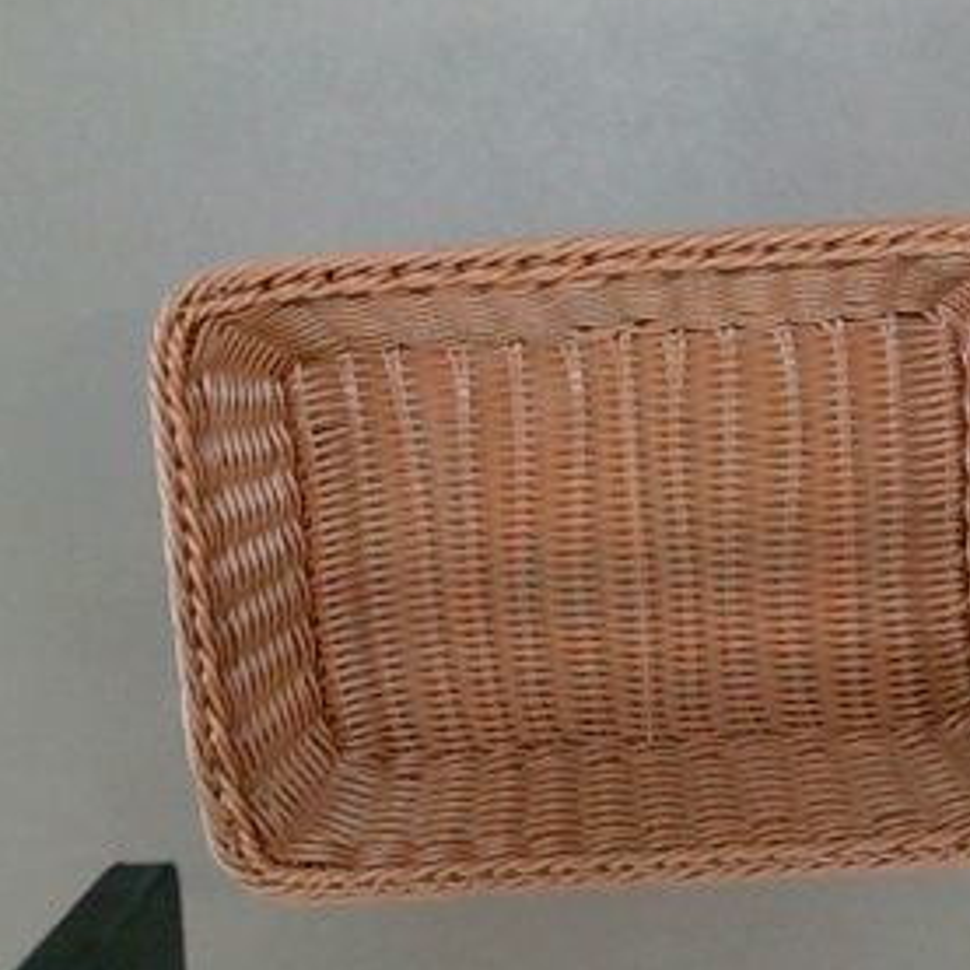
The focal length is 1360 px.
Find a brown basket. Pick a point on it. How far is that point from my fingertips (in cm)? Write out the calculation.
Where the fingertips would meet: at (587, 892), depth ≈ 16.4 cm
Brown basket: at (611, 558), depth ≈ 55.8 cm
Ahead = object depth − fingertip depth = 55.8 − 16.4 = 39.4 cm
Right of the fingertips ≈ -1.5 cm
Down from the fingertips ≈ 1.1 cm
Distance = √(ahead² + right² + down²) = √(39.4² + (-1.5)² + 1.1²) = 39.4 cm
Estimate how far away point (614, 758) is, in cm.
55.9
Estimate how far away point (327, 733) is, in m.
0.562
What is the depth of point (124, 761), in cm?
57.6
